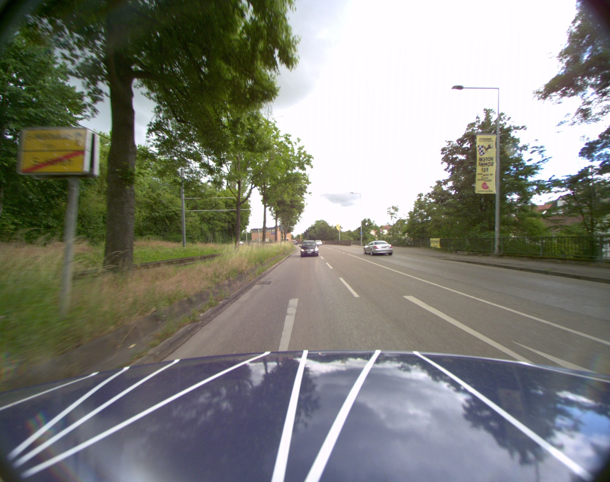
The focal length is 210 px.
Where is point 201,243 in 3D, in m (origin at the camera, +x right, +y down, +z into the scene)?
(-17.62, -0.05, 36.03)

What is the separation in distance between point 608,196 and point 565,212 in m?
1.64

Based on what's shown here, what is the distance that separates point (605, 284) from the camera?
6122 millimetres

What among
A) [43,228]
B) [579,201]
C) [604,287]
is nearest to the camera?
[604,287]

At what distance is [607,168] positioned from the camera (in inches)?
304

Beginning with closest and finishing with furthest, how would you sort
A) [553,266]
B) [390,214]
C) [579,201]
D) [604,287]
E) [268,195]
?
1. [604,287]
2. [553,266]
3. [579,201]
4. [268,195]
5. [390,214]

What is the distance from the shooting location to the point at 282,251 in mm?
20679

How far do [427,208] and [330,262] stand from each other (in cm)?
2109

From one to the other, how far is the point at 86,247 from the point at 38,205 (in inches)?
151

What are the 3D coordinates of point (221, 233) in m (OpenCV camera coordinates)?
(-17.87, -2.18, 45.32)

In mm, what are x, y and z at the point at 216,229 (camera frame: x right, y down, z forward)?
(-17199, -2665, 41202)

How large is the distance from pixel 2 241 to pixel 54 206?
3.04 meters

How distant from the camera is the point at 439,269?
35.1 ft

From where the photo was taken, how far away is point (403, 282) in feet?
26.5

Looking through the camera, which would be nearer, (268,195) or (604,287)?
(604,287)

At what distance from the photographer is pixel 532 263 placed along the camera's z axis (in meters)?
10.6

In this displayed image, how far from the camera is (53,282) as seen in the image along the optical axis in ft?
9.97

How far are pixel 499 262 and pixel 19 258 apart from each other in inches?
1025

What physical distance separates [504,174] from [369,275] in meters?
15.1

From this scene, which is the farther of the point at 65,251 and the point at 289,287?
the point at 65,251

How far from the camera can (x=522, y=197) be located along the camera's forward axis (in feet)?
52.6

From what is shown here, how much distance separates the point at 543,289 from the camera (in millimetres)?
6330

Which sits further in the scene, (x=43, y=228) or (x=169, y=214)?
(x=169, y=214)
